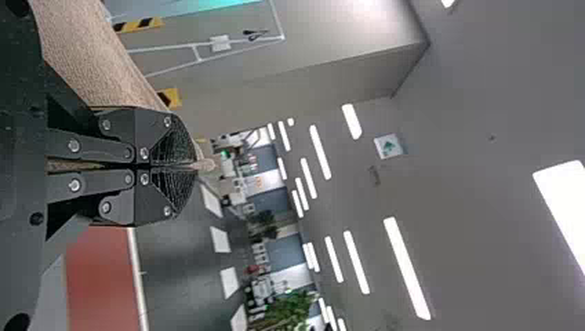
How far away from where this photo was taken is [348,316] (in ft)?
27.647

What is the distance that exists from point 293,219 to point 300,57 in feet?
39.354

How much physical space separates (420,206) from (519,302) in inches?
45.67

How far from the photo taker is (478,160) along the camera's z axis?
6.910 feet

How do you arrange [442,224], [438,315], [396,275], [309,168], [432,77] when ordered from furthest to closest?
[309,168], [396,275], [438,315], [442,224], [432,77]

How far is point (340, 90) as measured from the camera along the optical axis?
2.596 metres

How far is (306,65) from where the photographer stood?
6.981 feet

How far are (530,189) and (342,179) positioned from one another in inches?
151.15

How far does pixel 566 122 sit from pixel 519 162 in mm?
374

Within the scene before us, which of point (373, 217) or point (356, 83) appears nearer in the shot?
point (356, 83)

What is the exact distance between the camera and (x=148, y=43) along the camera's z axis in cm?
211.4

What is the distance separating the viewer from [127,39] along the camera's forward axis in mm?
2109

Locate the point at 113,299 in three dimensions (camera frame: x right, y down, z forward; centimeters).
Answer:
(-131.5, 97.5, 212.8)

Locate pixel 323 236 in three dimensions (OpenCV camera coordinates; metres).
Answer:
(0.794, 2.174, 8.997)

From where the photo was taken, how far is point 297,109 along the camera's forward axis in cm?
270.7

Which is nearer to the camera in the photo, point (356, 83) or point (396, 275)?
point (356, 83)

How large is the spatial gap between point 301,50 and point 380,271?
12.699 feet

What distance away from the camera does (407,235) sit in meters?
3.489

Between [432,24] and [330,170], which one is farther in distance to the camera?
[330,170]

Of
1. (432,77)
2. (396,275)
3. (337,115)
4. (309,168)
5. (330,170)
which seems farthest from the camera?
(309,168)

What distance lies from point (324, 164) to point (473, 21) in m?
4.710

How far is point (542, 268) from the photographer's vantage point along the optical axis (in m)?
1.818

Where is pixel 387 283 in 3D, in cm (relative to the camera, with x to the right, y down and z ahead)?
(140.0, 185.9, 464.5)
